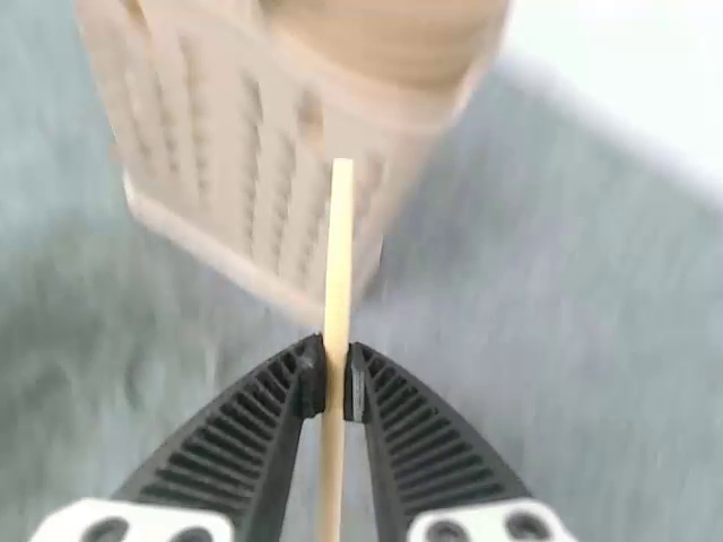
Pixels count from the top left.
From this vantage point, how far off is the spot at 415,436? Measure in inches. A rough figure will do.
4 in
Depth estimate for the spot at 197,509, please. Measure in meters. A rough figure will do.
0.08 m
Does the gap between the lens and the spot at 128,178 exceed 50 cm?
no
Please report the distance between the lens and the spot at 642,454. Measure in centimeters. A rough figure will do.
29 cm
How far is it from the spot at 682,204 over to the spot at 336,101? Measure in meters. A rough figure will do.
0.35 m
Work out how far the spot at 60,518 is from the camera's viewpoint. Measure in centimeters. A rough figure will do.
7 cm
